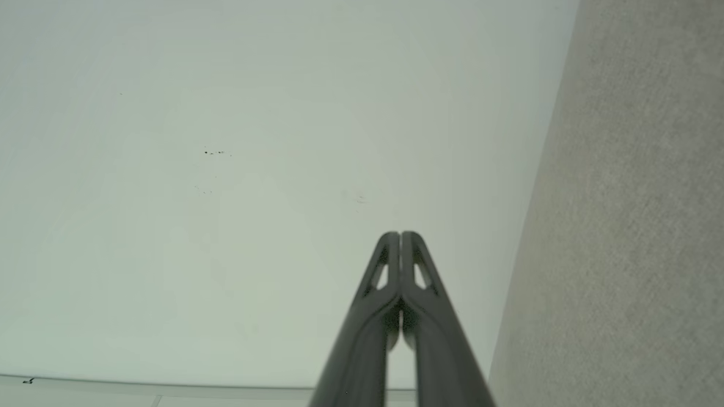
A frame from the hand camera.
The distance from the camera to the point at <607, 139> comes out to 223 mm.
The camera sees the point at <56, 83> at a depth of 620 mm.
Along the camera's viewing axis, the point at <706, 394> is 138 mm out.
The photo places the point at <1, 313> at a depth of 943 mm.
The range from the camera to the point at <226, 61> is 566 mm.
